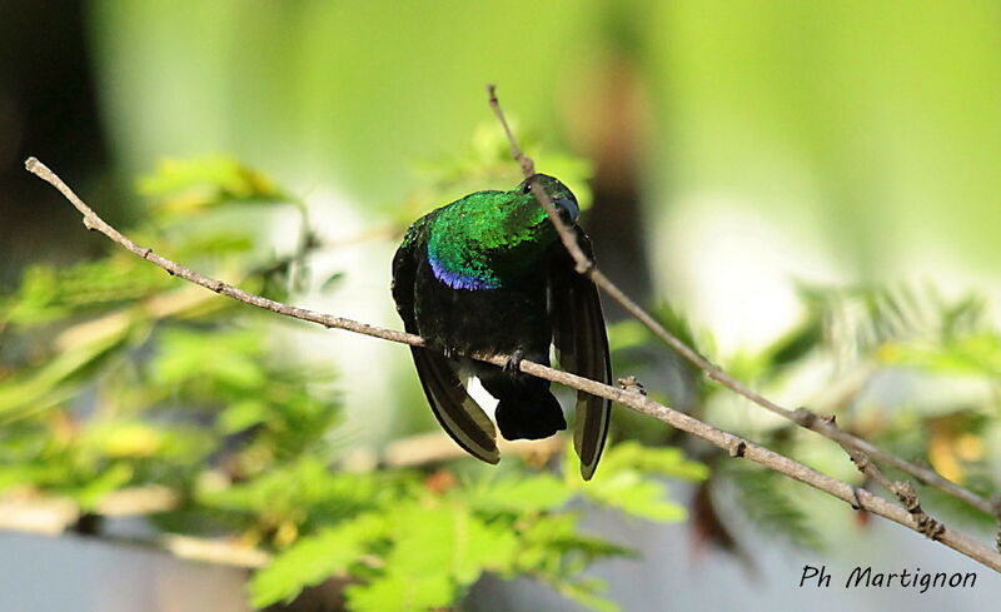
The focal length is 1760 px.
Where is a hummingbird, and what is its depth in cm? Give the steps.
Position in the image: (504, 314)
Edges: (469, 194), (587, 479)
Apparent span = √((587 − 469)² + (479 − 194)²) = 308 px
True span ≈ 6.8 cm
Distance from the camera = focal length × true span / apparent span = 1760 × 6.8 / 308 = 38.9 cm
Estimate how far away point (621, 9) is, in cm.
55.1
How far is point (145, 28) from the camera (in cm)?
59.5
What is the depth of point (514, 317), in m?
0.397
